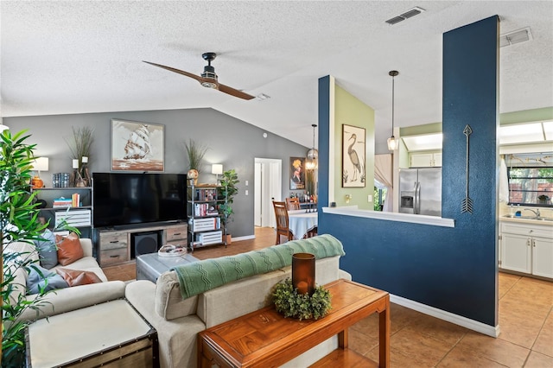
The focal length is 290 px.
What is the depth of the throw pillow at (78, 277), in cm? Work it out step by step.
Endpoints: (57, 273), (100, 279)
True size: about 36.6 cm
Size in pixels = sqrt((100 - 57)^2 + (279 - 273)^2) = 43 px
Depth = focal length * true size / size in pixels = 290 * 36.6 / 43 = 246.8 cm
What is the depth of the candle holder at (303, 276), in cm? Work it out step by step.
Endpoints: (303, 252), (303, 294)
True size: about 23.6 cm
Size in pixels = 294 - 252 = 42 px
Depth = focal length * true size / size in pixels = 290 * 23.6 / 42 = 163.0 cm
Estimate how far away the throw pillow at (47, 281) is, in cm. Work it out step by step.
Endpoints: (26, 285), (68, 285)
True size: about 32.4 cm
Size in pixels = 68 - 26 = 42 px
Depth = focal length * true size / size in pixels = 290 * 32.4 / 42 = 223.7 cm
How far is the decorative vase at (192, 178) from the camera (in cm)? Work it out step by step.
Endpoints: (192, 168), (192, 186)
True size: about 34.8 cm
Size in pixels = 186 - 168 = 18 px
Depth = focal length * true size / size in pixels = 290 * 34.8 / 18 = 560.7 cm
